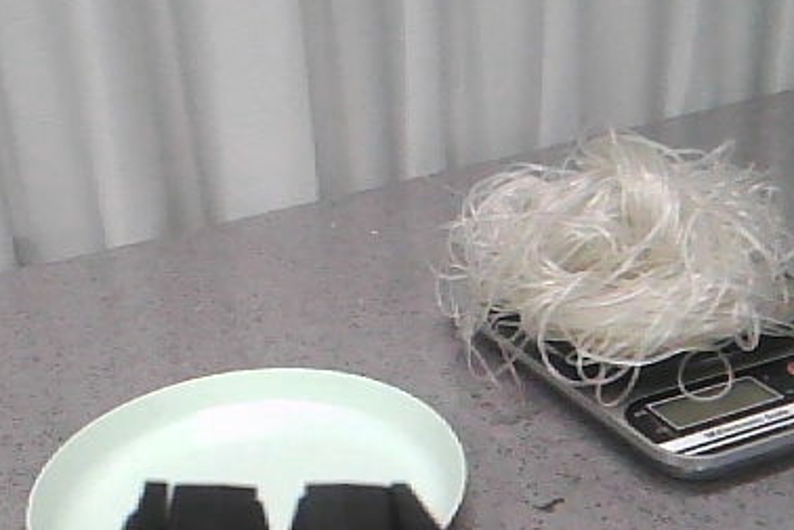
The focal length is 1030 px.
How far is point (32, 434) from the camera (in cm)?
52.9
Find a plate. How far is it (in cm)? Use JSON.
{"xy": [269, 430], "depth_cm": 49.7}
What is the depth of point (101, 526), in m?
0.437
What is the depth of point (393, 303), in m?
0.630
